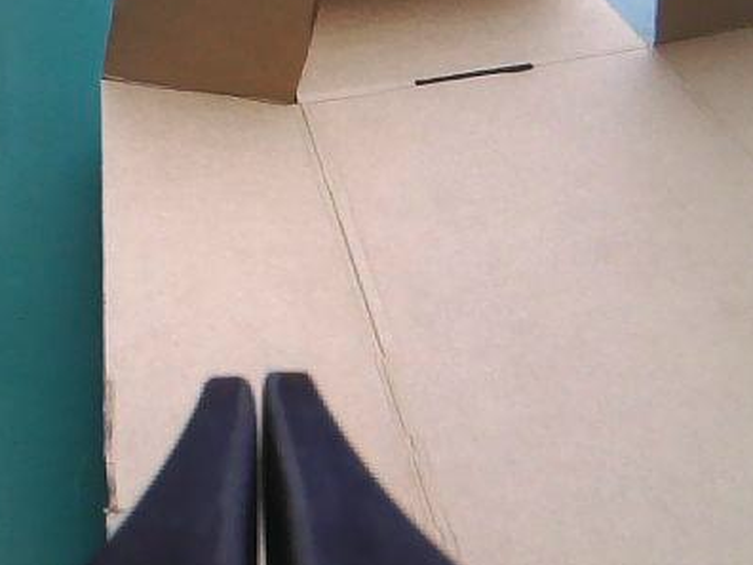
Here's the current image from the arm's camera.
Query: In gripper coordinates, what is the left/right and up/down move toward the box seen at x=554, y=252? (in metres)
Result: 0.121 meters to the right, 0.080 meters down
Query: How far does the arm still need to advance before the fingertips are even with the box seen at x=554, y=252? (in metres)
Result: 0.238 meters
